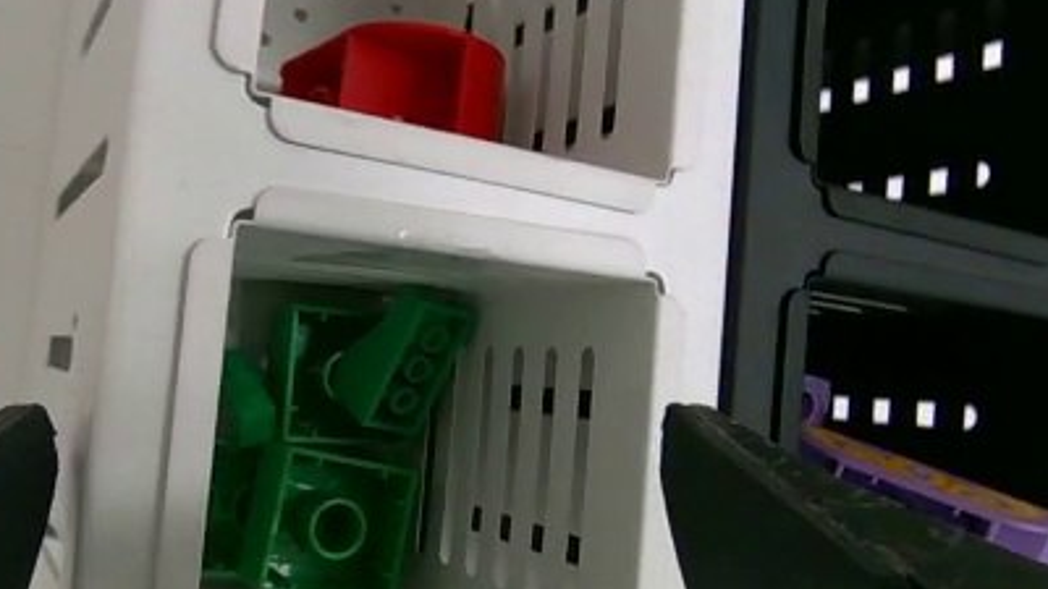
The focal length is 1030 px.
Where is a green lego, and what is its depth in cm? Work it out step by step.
Pixel: (326, 535)
Edges: (249, 515), (410, 538)
Apparent size = sqrt((410 - 249)^2 + (538 - 515)^2) = 163 px
Physical size: about 3.7 cm
Distance = focal length * physical size / apparent size = 1030 * 3.7 / 163 = 23.4 cm
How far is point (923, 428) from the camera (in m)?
0.25
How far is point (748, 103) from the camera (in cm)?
18.7
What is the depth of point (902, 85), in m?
0.27
